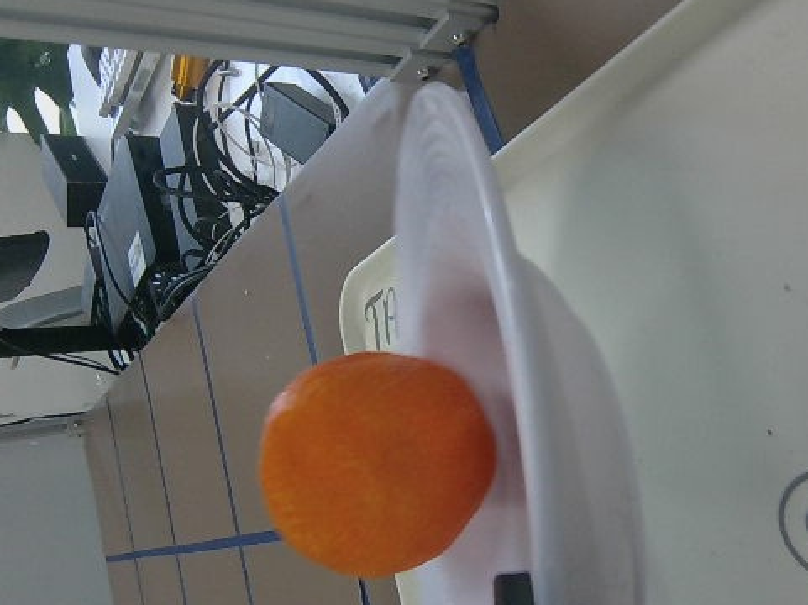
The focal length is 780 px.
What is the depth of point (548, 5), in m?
0.316
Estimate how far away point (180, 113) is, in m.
0.831
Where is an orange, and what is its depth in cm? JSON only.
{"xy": [377, 447], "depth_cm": 21.0}
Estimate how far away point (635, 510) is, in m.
0.307
